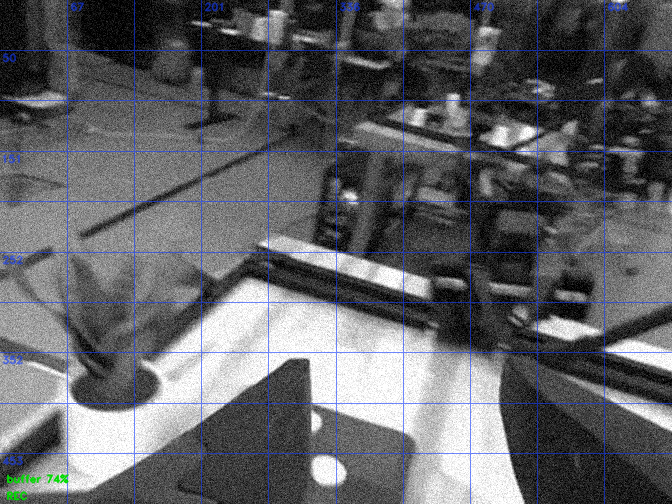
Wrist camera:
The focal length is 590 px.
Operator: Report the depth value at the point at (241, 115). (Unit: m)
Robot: Around 5.71 m
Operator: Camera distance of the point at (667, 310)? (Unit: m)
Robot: Around 0.82 m
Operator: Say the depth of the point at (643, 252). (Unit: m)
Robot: Around 3.84 m
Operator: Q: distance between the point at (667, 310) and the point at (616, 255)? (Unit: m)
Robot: Around 3.16 m
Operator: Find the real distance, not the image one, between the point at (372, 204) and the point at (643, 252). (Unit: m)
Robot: Around 2.31 m
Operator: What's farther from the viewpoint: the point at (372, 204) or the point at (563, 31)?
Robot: The point at (563, 31)
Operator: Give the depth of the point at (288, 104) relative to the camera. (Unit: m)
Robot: Around 5.45 m
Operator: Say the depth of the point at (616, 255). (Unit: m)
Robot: Around 3.69 m
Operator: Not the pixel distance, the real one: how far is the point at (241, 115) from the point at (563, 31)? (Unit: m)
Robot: Around 3.05 m
